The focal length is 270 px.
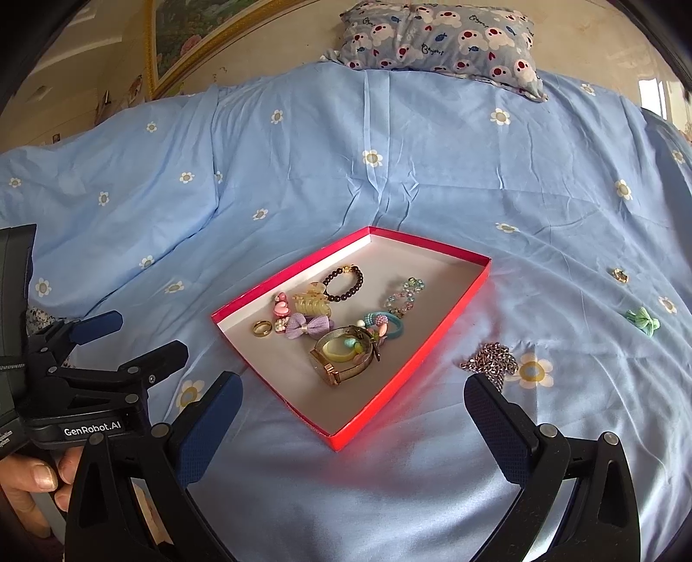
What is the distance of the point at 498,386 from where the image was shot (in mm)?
188

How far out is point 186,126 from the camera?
67.6 centimetres

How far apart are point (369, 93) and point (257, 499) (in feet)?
2.437

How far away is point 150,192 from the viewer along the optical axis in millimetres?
610

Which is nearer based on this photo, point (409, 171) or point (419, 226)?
point (419, 226)

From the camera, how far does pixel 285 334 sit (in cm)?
28.1

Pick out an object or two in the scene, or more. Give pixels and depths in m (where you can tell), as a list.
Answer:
- silver chain (491, 361)
- small ring (621, 274)
- shallow red tray (411, 359): 0.198 m
- green bow (644, 320)
- patterned pillow (437, 39)
- gold watch (341, 359): 0.238 m

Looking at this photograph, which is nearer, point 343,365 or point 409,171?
point 343,365

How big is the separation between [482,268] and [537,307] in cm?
9.4

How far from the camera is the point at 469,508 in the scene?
0.353 ft

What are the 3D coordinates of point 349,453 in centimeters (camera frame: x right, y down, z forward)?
(-0.1, 10.9, 16.2)

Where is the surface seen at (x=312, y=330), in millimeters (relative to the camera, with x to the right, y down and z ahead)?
(-40, 34, 265)

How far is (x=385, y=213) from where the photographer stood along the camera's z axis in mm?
529

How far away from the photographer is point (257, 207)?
68.3 cm

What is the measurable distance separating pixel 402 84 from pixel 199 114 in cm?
73.6

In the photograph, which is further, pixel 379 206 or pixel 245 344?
pixel 379 206

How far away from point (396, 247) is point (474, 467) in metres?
0.331

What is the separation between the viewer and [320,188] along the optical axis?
1.964 feet
